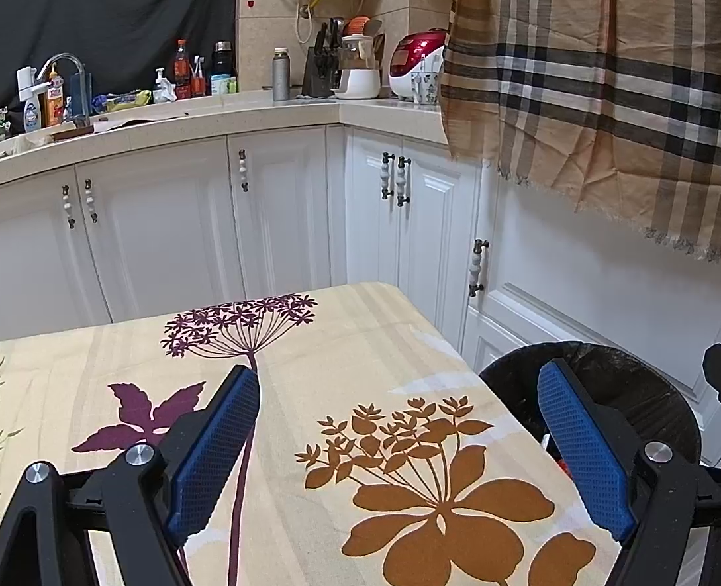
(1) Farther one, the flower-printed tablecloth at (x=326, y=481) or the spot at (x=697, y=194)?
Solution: The spot at (x=697, y=194).
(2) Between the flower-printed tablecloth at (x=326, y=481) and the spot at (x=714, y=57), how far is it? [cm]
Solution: 52.2 cm.
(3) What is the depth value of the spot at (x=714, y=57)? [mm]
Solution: 238 mm.
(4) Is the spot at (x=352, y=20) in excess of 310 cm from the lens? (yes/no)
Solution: No.
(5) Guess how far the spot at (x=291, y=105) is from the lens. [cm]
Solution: 101.5 cm.
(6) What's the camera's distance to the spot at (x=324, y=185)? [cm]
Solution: 118.7 cm.
